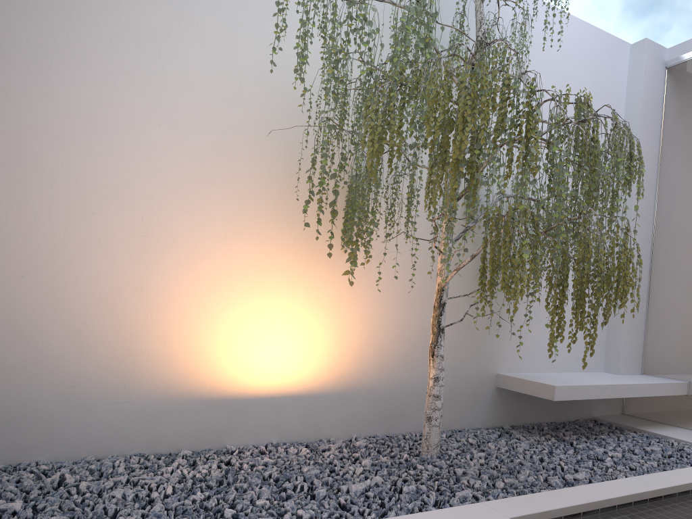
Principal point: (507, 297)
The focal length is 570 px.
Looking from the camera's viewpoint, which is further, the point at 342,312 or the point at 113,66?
the point at 342,312

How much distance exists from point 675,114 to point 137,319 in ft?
14.2

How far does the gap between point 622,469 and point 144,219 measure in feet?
9.86

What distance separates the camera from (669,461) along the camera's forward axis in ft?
11.9

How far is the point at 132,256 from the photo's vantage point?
298 cm

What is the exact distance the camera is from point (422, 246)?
3967 mm

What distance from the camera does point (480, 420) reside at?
430cm

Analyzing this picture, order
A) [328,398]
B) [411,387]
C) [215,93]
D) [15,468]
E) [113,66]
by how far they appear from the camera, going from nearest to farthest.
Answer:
[15,468]
[113,66]
[215,93]
[328,398]
[411,387]

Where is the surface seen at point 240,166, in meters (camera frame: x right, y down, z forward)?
(-1.54, -0.76, 3.27)

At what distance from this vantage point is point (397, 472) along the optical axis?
9.79 ft

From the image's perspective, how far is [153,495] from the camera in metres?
2.41

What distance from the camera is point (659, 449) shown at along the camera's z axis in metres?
3.93

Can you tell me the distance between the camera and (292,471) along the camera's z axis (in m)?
2.89

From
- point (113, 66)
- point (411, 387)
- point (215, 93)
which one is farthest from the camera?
point (411, 387)

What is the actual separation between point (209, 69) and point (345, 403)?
2.12 metres

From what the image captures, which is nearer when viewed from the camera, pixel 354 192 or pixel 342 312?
pixel 354 192

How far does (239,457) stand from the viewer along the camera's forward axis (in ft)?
10.2

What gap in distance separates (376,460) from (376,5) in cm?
289

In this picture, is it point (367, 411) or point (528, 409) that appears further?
point (528, 409)

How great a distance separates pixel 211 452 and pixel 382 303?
1.32m

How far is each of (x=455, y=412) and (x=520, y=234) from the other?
75.1 inches

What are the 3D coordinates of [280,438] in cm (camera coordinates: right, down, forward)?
(-135, 85, 344)

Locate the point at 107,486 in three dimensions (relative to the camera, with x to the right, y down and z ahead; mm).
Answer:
(-1723, 823, 2476)
